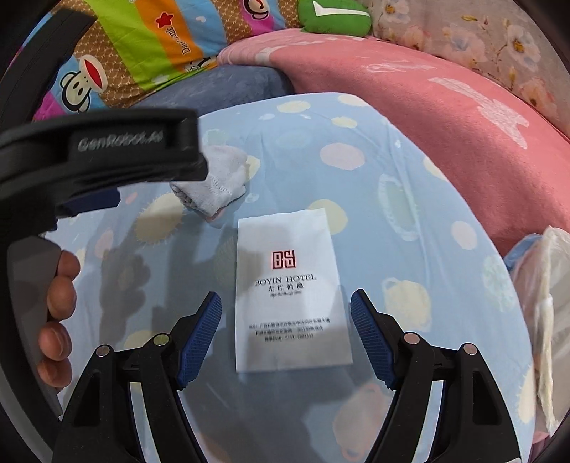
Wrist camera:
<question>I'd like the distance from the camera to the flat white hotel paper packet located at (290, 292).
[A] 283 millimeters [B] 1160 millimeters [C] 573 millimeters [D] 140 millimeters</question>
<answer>D</answer>
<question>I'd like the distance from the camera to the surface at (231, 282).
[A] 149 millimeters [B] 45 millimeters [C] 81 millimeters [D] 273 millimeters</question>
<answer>A</answer>
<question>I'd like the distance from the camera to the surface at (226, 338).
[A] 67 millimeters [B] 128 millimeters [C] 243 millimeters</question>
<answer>B</answer>
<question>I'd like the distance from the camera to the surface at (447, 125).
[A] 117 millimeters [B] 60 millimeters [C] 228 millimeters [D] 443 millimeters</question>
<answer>C</answer>
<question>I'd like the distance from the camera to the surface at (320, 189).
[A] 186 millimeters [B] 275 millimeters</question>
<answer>A</answer>
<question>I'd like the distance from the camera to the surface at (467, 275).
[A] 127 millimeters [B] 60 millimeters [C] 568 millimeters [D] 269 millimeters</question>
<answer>A</answer>
